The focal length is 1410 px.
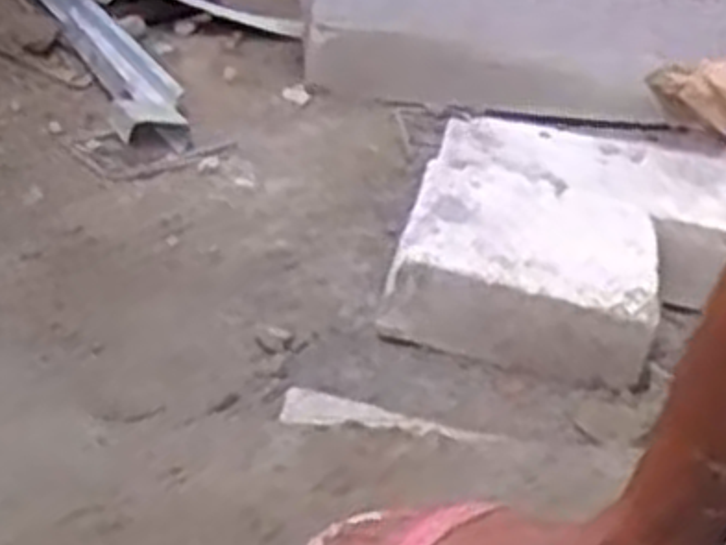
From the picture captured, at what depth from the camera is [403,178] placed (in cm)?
168.3

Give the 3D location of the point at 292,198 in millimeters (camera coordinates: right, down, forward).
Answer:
(-79, -83, 1584)

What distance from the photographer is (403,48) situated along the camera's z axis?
71.98 inches

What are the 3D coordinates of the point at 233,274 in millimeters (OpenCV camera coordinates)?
(-129, 2, 1407)

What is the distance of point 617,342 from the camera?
1.316 m

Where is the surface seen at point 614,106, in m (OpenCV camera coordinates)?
(0.325, -0.216, 1.854)

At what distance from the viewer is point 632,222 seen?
139.6 cm

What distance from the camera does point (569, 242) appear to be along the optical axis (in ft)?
4.429

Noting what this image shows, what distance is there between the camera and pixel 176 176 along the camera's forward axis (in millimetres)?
1580

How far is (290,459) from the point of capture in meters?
1.005

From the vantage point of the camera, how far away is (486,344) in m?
1.326

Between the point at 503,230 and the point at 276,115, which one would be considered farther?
the point at 276,115

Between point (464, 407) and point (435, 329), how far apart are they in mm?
85

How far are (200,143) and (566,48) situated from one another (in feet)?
1.643

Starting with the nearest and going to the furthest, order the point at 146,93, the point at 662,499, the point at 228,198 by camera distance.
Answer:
the point at 662,499
the point at 228,198
the point at 146,93

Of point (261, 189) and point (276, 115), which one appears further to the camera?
point (276, 115)

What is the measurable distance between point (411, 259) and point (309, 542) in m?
0.442

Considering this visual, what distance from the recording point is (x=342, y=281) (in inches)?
56.92

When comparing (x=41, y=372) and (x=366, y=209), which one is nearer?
(x=41, y=372)

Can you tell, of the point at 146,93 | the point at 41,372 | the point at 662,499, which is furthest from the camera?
the point at 146,93

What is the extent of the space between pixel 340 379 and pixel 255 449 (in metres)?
0.261

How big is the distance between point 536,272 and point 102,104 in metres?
0.632

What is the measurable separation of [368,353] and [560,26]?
2.234ft
